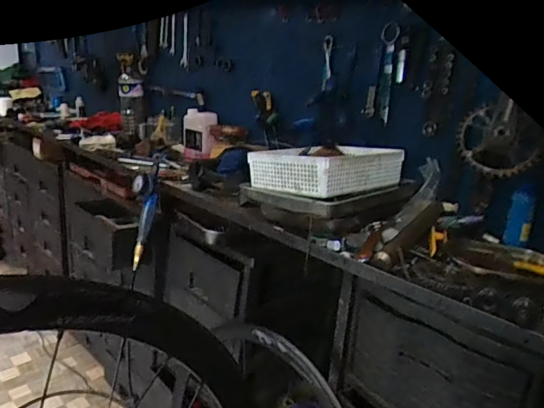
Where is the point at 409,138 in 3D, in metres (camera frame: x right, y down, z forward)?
(0.342, -0.164, 1.121)

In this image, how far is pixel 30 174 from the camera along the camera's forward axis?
2.09 m

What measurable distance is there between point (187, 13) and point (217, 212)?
959mm

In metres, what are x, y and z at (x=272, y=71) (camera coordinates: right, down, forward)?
(0.001, -0.439, 1.484)

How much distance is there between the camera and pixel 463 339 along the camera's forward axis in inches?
28.19

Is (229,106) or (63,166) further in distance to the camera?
(63,166)

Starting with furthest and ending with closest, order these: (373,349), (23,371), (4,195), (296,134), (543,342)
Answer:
1. (4,195)
2. (23,371)
3. (296,134)
4. (373,349)
5. (543,342)

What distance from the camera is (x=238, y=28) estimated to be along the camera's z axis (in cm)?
157.7

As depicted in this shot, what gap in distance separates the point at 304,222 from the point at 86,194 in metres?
1.13

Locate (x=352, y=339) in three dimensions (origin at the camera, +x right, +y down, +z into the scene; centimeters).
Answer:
(15.9, 26.9, 89.3)

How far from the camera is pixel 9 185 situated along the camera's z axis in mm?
2353

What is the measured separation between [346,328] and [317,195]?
0.28 metres

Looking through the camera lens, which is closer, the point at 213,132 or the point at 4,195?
the point at 213,132

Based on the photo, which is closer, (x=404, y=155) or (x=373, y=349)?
(x=373, y=349)

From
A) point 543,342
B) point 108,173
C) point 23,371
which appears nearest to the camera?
point 543,342

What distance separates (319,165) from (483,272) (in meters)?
0.37

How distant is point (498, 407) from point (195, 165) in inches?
36.00

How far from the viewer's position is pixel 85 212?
1.44 meters

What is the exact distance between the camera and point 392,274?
80.9cm

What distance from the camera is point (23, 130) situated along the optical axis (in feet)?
6.80

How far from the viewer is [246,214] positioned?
1.11 meters

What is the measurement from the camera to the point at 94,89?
7.650 ft

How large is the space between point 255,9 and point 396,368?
48.02 inches
